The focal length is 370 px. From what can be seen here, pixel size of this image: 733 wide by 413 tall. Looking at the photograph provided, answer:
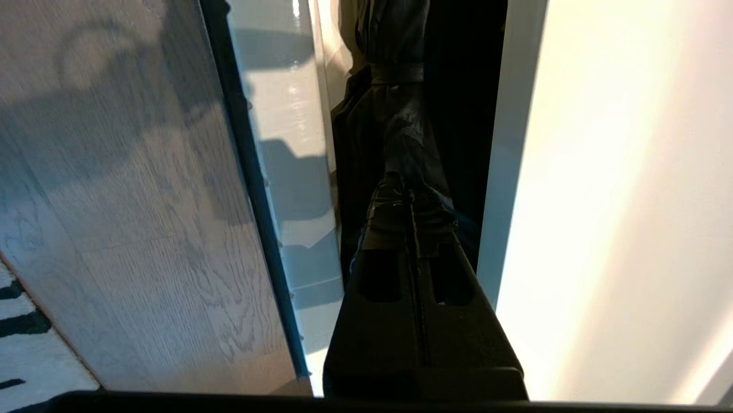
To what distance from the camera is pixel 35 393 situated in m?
0.598

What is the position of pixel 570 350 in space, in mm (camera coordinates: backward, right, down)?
(-197, 108, 77)

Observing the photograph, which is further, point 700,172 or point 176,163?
point 176,163

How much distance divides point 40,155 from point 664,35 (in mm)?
590

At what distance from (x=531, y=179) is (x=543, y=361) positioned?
11.9 cm

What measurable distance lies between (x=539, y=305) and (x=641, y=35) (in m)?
0.110

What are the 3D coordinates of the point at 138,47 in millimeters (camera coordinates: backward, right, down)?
(-420, -262, -182)

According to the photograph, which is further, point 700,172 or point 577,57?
point 700,172

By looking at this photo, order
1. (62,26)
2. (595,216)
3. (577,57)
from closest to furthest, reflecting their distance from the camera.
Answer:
(577,57) < (595,216) < (62,26)

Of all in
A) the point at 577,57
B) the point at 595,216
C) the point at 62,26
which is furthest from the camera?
the point at 62,26

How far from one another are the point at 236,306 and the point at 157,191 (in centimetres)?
24.1

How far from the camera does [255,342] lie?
693mm

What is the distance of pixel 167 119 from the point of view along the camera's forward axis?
464 mm

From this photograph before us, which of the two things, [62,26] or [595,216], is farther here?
[62,26]

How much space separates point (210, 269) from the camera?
58.9 cm

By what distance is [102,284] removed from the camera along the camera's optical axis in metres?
0.548

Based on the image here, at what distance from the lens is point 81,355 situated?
23.41 inches

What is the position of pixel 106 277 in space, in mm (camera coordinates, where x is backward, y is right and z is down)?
(-544, -387, 103)

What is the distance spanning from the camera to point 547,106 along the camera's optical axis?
11.5 centimetres

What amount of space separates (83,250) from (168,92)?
0.263 meters

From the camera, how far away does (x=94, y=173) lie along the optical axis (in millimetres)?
472

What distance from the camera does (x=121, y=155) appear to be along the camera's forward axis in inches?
18.53

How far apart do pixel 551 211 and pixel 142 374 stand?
75.6cm
